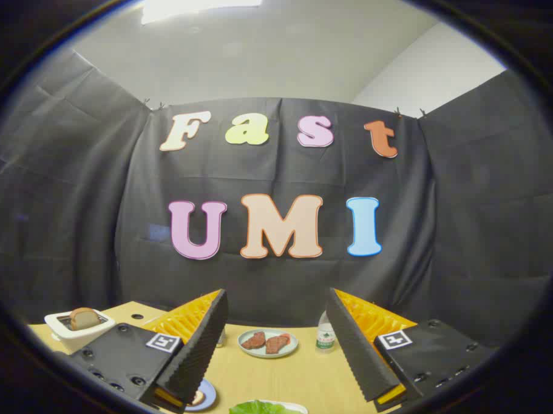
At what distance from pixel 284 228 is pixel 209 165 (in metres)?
0.503

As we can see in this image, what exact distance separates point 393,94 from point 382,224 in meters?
1.598

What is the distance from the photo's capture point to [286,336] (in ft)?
1.851

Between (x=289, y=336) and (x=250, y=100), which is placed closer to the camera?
(x=289, y=336)

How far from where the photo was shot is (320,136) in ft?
3.086

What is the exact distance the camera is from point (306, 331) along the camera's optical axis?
644mm

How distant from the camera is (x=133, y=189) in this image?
2.906 feet

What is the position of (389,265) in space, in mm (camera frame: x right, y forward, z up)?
(511, 760, -300)

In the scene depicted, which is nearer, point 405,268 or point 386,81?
point 405,268

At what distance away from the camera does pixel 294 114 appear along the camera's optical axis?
3.188ft

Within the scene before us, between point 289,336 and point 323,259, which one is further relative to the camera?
point 323,259

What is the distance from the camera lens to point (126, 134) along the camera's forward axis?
89.4 centimetres

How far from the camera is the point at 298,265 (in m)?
0.809

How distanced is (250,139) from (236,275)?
2.461 ft

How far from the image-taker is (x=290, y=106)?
987 mm

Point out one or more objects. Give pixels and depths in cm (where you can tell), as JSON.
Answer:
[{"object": "table", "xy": [282, 377]}, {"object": "toaster", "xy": [79, 329]}, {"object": "greens", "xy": [267, 413]}, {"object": "small plate", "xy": [203, 397]}, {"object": "bottle", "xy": [324, 335], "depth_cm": 45.6}]

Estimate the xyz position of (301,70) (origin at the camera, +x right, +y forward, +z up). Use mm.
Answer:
(280, 1766, 1837)

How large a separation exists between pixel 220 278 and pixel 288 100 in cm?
112.9
